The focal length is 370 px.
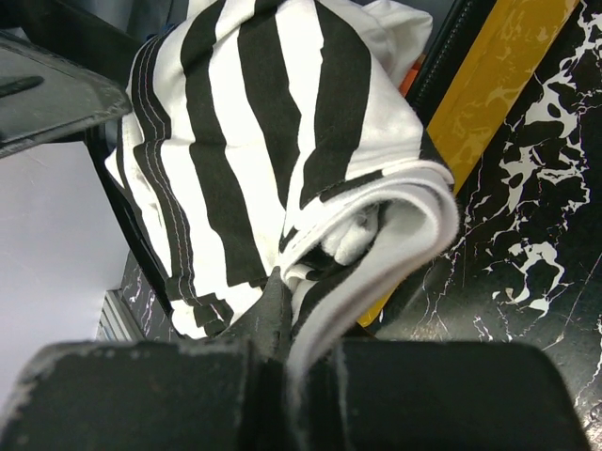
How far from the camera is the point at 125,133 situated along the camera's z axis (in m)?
0.20

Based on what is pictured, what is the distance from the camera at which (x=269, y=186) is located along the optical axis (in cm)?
15.4

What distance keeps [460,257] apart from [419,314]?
0.05 meters

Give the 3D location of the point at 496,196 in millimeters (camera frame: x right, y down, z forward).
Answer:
(120, -20, 229)

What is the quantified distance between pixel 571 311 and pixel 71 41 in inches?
12.84

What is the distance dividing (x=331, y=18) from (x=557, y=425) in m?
0.16

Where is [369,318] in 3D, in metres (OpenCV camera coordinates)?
(0.046, 0.064, 0.263)

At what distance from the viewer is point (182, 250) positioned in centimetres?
18.3

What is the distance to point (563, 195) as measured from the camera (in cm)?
20.5

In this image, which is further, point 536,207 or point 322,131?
point 536,207

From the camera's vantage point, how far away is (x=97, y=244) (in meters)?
0.64

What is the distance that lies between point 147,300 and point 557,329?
543 millimetres

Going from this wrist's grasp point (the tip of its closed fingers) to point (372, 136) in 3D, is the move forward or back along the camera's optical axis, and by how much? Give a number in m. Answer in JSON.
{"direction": "back", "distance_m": 0.039}

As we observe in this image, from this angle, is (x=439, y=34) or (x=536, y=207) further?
(x=536, y=207)

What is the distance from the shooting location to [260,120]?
0.511 feet

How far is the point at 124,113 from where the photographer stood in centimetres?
16.5

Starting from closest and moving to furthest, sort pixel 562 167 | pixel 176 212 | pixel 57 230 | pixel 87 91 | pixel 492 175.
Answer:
pixel 87 91, pixel 176 212, pixel 562 167, pixel 492 175, pixel 57 230

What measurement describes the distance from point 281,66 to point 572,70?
168 millimetres

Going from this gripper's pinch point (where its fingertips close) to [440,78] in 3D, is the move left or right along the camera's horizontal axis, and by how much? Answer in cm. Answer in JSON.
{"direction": "right", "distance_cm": 5.3}

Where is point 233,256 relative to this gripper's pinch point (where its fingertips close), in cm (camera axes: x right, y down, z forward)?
(-3.0, -0.7, 1.6)

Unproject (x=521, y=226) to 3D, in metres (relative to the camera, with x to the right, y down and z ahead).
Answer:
(0.130, -0.002, 0.219)

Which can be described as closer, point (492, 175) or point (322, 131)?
point (322, 131)

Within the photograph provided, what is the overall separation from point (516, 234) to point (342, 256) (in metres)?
0.17

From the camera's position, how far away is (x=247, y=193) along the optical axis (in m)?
0.16

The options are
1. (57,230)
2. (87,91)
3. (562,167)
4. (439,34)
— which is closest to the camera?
(439,34)

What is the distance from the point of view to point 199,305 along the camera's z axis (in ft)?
0.58

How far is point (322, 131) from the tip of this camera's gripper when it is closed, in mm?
58
